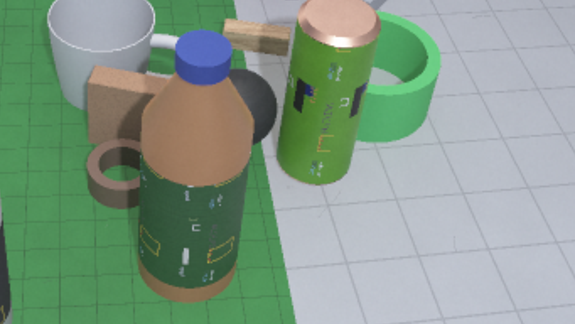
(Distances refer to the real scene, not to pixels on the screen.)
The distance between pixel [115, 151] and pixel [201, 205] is 146 mm.
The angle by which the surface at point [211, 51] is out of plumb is 90°.
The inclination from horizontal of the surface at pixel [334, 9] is 0°.
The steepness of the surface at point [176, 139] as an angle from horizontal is 62°.
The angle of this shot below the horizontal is 46°.
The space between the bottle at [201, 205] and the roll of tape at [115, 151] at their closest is 24 mm.
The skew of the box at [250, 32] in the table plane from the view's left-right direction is 5°.
